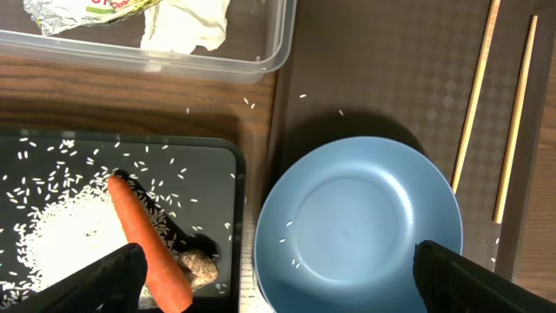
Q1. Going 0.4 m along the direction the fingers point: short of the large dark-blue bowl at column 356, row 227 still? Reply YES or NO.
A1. NO

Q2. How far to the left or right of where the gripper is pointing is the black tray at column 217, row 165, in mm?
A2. 63 mm to the left, roughly.

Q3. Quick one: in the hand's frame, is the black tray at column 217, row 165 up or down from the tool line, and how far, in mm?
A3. For the arm to point straight at the black tray at column 217, row 165, its up/down shift in the end effector's frame is 62 mm down.

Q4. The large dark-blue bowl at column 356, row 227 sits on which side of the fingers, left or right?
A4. Right.

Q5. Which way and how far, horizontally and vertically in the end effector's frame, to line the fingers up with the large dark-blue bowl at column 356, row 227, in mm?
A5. Shift 84 mm to the right and 132 mm down.

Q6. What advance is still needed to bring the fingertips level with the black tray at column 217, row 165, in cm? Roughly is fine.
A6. That'd be 18 cm.

